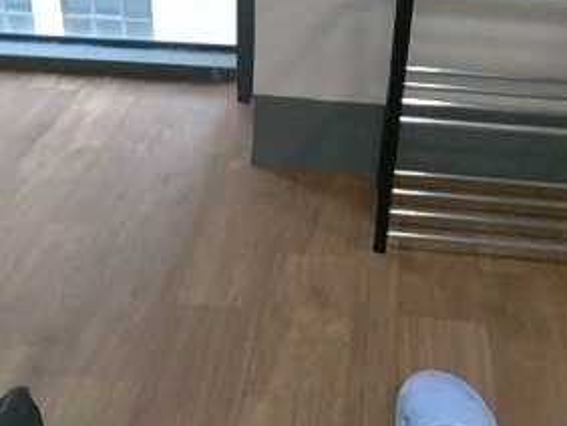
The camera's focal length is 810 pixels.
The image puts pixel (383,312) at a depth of 927 mm.
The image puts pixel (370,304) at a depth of 942 mm.
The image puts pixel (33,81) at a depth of 1575 mm.
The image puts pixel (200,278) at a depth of 992 mm.
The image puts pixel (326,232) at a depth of 1083 mm.
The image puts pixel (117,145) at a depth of 1324 mm.
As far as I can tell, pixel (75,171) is 1246 mm from the camera.
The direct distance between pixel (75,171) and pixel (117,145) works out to 103 mm.
